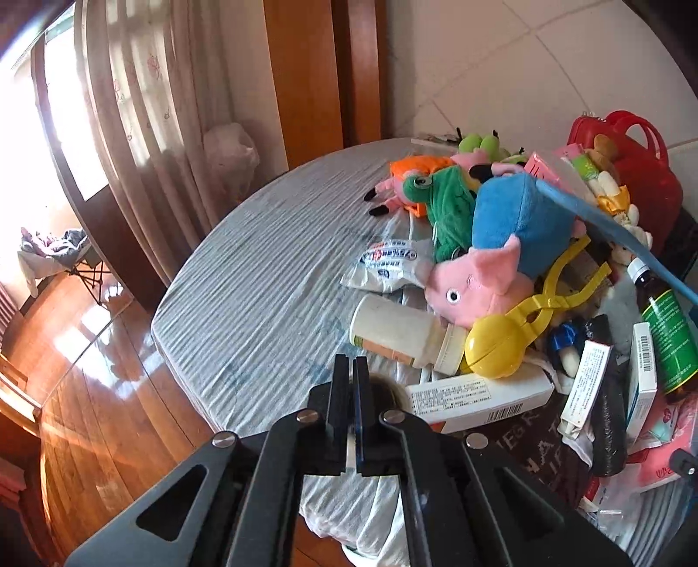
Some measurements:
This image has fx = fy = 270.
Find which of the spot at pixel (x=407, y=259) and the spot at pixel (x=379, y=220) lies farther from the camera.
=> The spot at pixel (x=379, y=220)
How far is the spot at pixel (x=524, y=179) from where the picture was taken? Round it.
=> Approx. 0.19 m
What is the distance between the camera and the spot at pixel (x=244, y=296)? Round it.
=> Approx. 0.33 m
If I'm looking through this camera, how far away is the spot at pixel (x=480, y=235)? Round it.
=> Approx. 0.22 m
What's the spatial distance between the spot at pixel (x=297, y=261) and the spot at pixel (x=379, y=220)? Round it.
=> Approx. 0.15 m
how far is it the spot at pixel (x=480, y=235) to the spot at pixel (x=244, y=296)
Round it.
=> Approx. 0.28 m
